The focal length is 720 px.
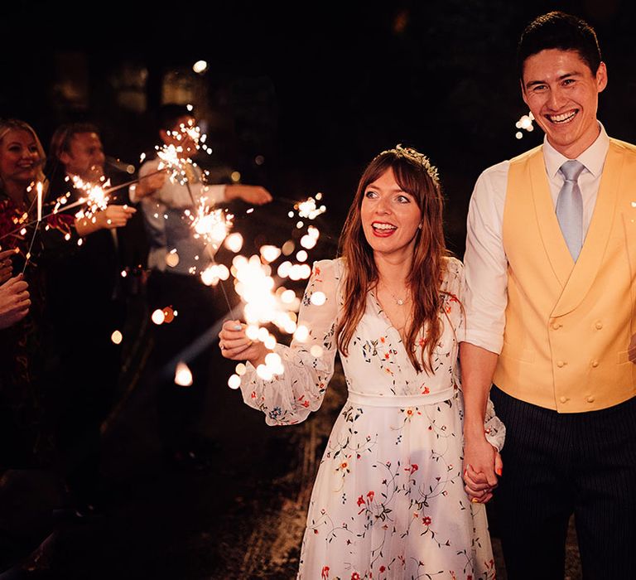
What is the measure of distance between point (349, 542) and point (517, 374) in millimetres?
874

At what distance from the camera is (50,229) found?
4012mm

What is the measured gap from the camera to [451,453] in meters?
2.72

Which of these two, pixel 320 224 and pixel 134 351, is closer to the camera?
pixel 134 351

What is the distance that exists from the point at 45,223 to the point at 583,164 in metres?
2.82

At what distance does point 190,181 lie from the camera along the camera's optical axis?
5027 millimetres

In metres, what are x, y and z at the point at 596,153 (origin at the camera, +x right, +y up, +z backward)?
(0.99, 0.48, -2.54)

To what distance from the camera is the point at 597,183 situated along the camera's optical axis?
2549mm

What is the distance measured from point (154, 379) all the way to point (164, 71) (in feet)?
26.6

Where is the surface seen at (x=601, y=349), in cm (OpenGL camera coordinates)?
(98, -21, -249)

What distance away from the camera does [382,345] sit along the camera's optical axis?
2799mm

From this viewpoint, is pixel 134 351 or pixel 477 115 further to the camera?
pixel 477 115

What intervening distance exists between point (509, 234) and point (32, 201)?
8.79 ft

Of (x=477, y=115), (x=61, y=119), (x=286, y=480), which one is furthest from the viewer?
(x=477, y=115)

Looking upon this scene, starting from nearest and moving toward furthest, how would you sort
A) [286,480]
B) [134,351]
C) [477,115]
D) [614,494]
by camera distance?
[614,494] → [286,480] → [134,351] → [477,115]

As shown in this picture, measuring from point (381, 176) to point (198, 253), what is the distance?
242 cm

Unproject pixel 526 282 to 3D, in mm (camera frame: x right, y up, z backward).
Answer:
(742, 25, -2564)

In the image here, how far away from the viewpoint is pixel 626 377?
254 centimetres

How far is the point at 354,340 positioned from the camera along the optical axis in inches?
111

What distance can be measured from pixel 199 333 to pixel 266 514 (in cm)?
144

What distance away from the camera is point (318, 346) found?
2.85 meters

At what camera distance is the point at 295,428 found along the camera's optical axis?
18.7ft
